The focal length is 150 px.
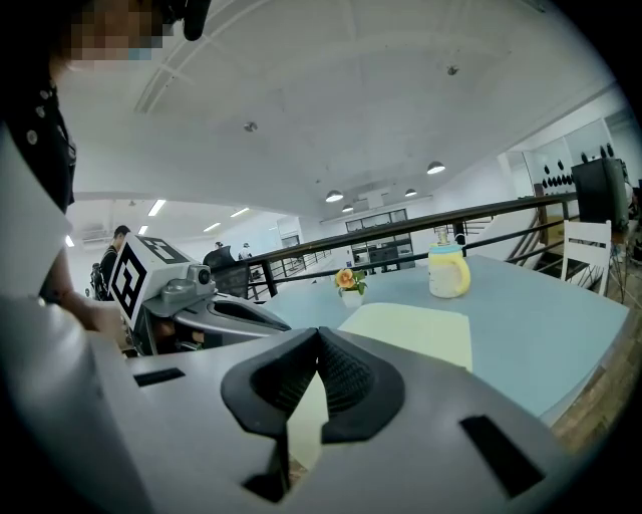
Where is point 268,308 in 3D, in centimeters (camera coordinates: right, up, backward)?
(-24.6, -25.9, -66.3)

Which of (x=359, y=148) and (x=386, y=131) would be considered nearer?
(x=386, y=131)

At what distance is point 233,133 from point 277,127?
0.84 metres

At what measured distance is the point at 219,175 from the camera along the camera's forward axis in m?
2.39

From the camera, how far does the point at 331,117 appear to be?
2.49 meters

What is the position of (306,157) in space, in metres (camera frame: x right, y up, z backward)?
(-0.376, 2.499, -3.543)

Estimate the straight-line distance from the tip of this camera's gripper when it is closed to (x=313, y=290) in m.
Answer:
0.70

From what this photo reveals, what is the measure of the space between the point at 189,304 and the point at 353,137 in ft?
14.21

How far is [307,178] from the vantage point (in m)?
4.46

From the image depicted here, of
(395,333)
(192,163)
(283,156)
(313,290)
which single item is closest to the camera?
(395,333)

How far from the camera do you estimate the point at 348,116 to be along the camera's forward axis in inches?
99.01

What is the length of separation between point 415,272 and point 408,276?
58 millimetres

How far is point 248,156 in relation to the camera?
2715mm

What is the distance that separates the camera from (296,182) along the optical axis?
175.24 inches

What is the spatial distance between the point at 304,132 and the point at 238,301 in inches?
144.83

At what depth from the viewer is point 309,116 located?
2.35 m

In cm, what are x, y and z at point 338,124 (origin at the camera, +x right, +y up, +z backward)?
(38.5, 280.2, -271.4)

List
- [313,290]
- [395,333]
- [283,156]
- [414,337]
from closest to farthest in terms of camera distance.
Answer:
1. [414,337]
2. [395,333]
3. [313,290]
4. [283,156]

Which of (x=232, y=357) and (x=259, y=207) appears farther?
(x=259, y=207)

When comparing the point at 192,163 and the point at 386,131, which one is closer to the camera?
the point at 192,163

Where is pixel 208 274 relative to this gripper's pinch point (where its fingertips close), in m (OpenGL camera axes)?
(-0.128, 0.027, -0.050)

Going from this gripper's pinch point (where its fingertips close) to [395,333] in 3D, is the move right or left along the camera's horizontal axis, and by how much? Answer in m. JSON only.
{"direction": "right", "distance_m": 0.175}

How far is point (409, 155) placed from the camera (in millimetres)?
3963

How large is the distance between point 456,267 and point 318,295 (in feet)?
1.83

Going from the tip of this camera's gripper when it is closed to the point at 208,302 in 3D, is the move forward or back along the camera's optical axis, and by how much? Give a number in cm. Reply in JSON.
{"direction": "forward", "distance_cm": 3.3}

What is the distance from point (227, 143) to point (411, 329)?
3492 mm

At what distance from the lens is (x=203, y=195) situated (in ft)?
7.40
